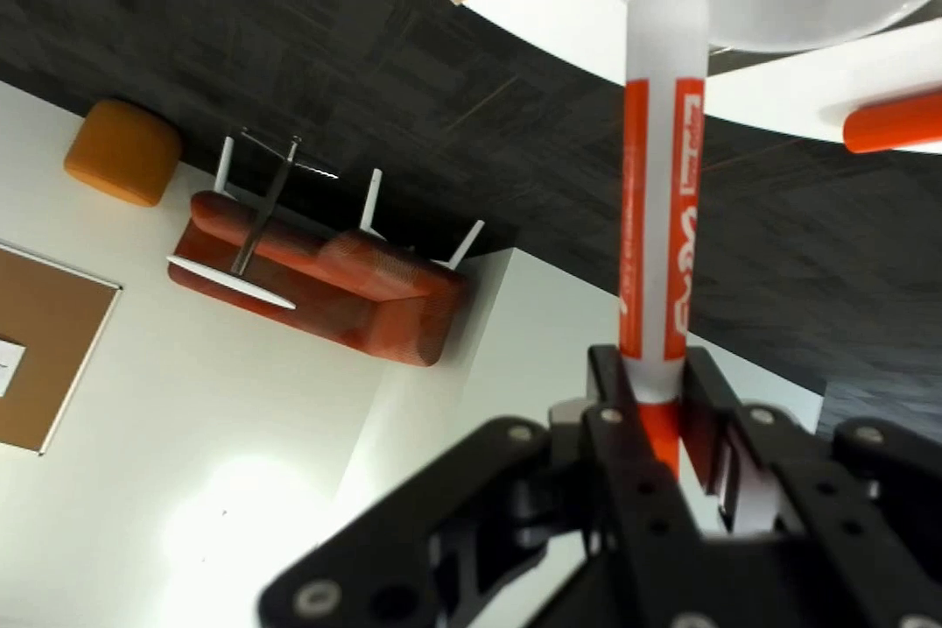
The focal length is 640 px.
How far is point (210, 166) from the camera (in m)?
4.347
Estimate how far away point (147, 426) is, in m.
4.270
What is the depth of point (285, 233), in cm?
407.6
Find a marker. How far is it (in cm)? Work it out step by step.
Position in the image: (656, 220)
Opposite edges: (623, 236), (695, 238)
Apparent span = √((695 − 623)² + (238 − 236)²) = 72 px
Physical span ≈ 1.7 cm
Distance from the camera = focal length × physical span ÷ apparent span = 640 × 1.7 ÷ 72 = 15.1 cm
